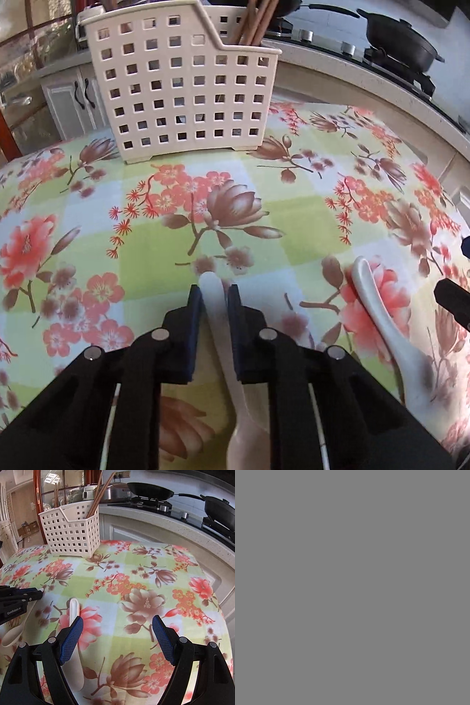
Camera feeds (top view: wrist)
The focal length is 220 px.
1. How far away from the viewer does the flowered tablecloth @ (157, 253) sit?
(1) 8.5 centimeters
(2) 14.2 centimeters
2
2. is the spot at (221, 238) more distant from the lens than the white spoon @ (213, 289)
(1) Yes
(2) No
1
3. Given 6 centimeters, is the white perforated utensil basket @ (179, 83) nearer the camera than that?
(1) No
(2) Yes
1
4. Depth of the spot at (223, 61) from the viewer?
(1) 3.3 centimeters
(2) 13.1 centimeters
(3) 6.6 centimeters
2
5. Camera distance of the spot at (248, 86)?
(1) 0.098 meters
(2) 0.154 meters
2
